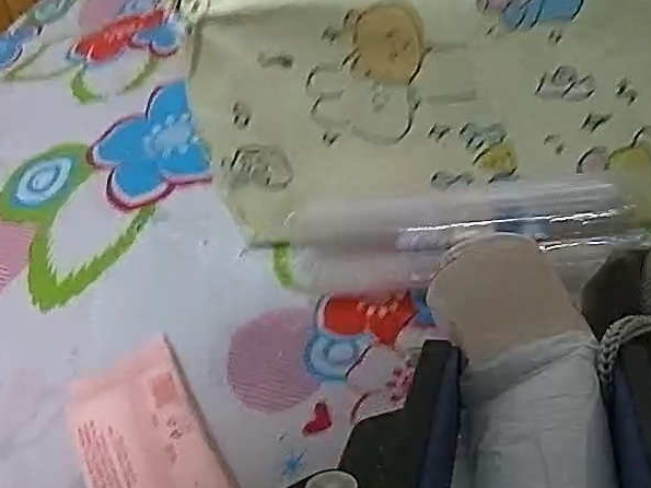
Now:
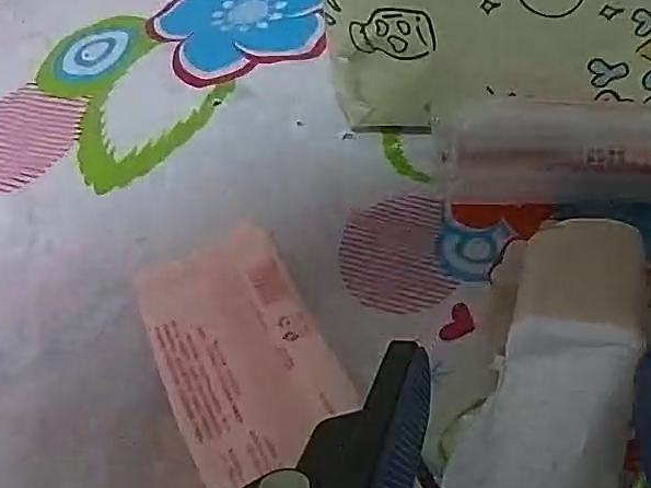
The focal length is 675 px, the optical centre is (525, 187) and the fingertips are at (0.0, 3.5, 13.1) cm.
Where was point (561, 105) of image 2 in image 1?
[407, 221]
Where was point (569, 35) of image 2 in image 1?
[408, 155]
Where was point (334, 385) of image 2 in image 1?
[207, 474]
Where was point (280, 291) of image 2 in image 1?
[171, 397]
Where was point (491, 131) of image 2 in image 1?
[348, 248]
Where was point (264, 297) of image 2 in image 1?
[158, 401]
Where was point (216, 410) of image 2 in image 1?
out of view
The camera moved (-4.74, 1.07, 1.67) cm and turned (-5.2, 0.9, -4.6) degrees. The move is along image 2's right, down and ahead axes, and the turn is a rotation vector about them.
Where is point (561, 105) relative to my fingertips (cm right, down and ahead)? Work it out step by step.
In image 1: (407, 221)
Lens distortion: small
Corrected for the turn = (407, 221) rotated by (5.2, -0.9, 4.6) degrees = (396, 150)
Shift in x = 396 - 561 = -165 px
Pixels from centre = 396 - 525 = -129 px
Depth = (focal length * move right - pixels from centre * move ahead) / shift = (675 * (-4.74) - (-129) * 1.67) / (-165) = (-3199.5 - (-215.43)) / (-165) = -2984.07 / (-165) = 18.1 cm
Right of the camera = (x - centre x) * depth / focal length = (561 - 525) * 18.1 / 675 = 1.0 cm
Down from the camera = (y - centre y) * depth / focal length = (105 - 187) * 18.1 / 675 = -2.2 cm
From the fingertips = (right, down, depth) - fingertips = (1.0, -2.2, 18.1) - (0.0, 3.5, 13.1) = (1.0, -5.7, 5.0) cm
Would closing now pinch that exact spot? no
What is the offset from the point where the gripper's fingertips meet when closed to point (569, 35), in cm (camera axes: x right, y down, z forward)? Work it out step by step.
In image 1: (408, 155)
Lens distortion: small
Corrected for the turn = (408, 155) rotated by (5.2, -0.9, 4.6) degrees = (401, 83)
Shift in x = 401 - 569 = -168 px
Pixels from centre = 401 - 525 = -124 px
Depth = (focal length * move right - pixels from centre * move ahead) / shift = (675 * (-4.74) - (-124) * 1.67) / (-168) = (-3199.5 - (-207.08)) / (-168) = -2992.42 / (-168) = 17.8 cm
Right of the camera = (x - centre x) * depth / focal length = (569 - 525) * 17.8 / 675 = 1.2 cm
Down from the camera = (y - centre y) * depth / focal length = (35 - 187) * 17.8 / 675 = -4.0 cm
From the fingertips = (right, down, depth) - fingertips = (1.2, -4.0, 17.8) - (0.0, 3.5, 13.1) = (1.2, -7.5, 4.7) cm
Would closing now pinch that exact spot? no
